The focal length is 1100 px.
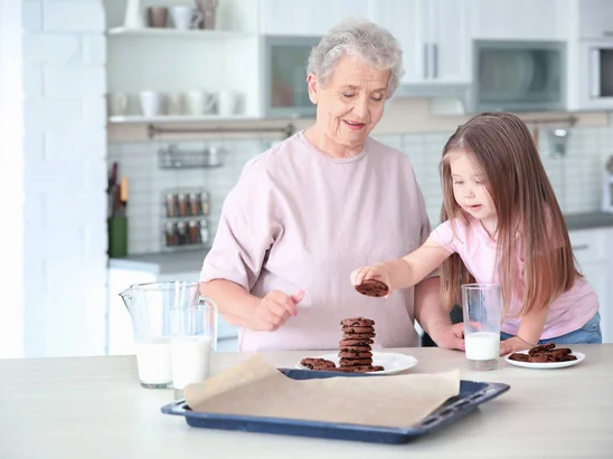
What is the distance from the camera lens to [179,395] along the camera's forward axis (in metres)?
1.84

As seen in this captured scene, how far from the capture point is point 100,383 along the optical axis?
1.99 metres

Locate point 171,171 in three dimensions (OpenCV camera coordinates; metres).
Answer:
(-0.58, -0.25, 4.76)

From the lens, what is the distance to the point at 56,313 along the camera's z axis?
4130 mm

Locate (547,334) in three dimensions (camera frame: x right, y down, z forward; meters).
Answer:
(0.54, 0.24, 2.46)

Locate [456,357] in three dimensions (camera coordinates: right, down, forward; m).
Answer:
(0.30, 0.26, 2.19)

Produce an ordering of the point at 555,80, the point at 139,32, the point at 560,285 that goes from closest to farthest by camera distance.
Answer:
the point at 560,285 < the point at 139,32 < the point at 555,80

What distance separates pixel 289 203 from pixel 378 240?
23cm

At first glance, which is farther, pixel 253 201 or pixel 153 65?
pixel 153 65

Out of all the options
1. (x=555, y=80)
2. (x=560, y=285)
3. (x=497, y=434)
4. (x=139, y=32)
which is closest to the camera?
(x=497, y=434)

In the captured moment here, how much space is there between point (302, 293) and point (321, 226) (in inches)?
16.5

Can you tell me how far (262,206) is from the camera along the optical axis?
8.25ft

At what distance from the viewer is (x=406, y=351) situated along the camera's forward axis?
2274 millimetres

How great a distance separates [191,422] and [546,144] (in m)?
4.60

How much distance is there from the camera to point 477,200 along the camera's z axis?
233cm

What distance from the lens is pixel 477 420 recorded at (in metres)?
1.68

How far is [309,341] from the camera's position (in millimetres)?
2502

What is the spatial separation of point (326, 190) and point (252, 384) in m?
0.86

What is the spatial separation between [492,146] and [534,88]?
3.23 metres

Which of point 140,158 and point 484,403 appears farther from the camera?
point 140,158

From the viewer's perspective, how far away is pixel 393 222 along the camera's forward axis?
259 centimetres

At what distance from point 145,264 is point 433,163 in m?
1.90
